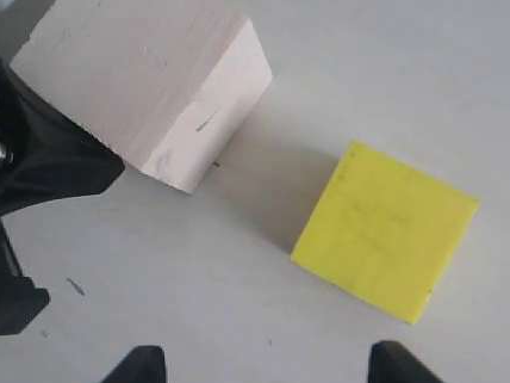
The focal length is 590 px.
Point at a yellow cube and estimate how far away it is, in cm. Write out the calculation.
Position in the image: (385, 228)
Opposite edges: (320, 198), (446, 263)
Span in the image = sqrt((446 - 320)^2 + (263 - 198)^2) = 142 px
True span ≈ 5.9 cm
Depth = focal length * true span / span in the image = 590 * 5.9 / 142 = 24.5 cm
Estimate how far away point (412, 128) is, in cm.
31.2
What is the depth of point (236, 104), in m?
0.299
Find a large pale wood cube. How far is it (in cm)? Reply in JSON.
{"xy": [141, 55], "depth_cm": 25.4}
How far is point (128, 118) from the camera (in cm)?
25.4
